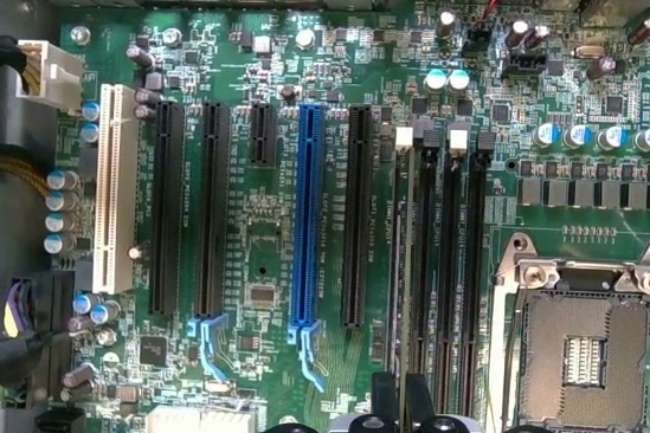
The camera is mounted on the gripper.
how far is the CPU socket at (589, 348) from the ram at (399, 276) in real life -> Around 8.3 centimetres.
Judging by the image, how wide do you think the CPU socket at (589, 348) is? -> 4.9 centimetres
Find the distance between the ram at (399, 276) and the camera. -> 19.6 centimetres.
